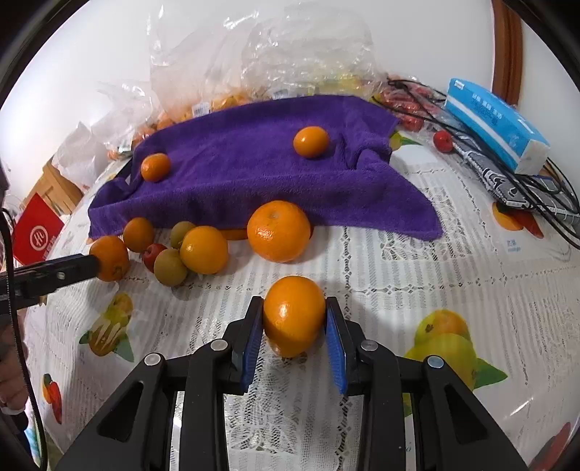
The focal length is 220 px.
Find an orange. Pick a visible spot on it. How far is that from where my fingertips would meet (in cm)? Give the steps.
Where the fingertips would meet: pixel (295, 308), depth: about 12.9 cm
Orange: pixel (278, 228), depth: about 13.2 cm
Ahead = object depth - fingertip depth = 13.2 - 12.9 = 0.3 cm
Right of the fingertips: about -1.0 cm
Down from the fingertips: about -4.8 cm
Distance = sqrt(ahead^2 + right^2 + down^2) = sqrt(0.3^2 + (-1.0)^2 + (-4.8)^2) = 4.9 cm
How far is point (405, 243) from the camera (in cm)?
14.3
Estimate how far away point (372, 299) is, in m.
0.124
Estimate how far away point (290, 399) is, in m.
0.096
